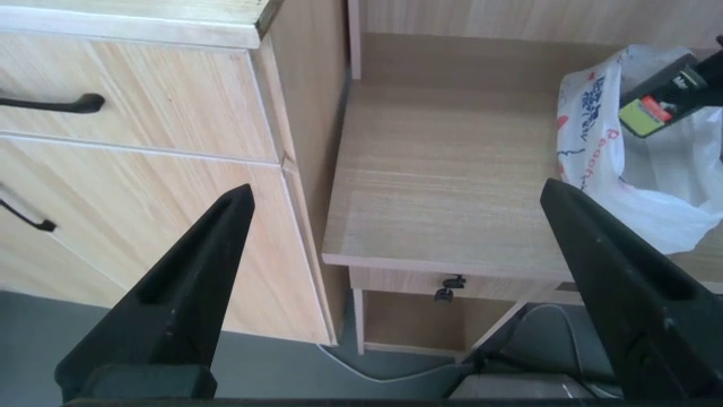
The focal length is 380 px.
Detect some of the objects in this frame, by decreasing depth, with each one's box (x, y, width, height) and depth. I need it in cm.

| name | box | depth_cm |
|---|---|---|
| white plastic bag | [557, 45, 166, 209] | 51.1 |
| wooden drawer cabinet | [0, 33, 278, 129] | 33.4 |

